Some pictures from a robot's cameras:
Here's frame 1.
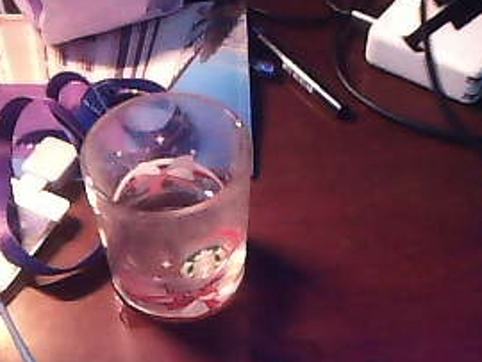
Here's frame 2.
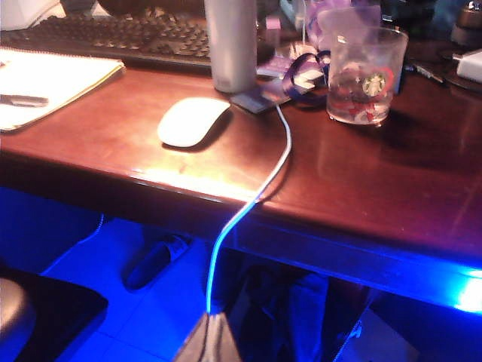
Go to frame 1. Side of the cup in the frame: left.
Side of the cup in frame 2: right.
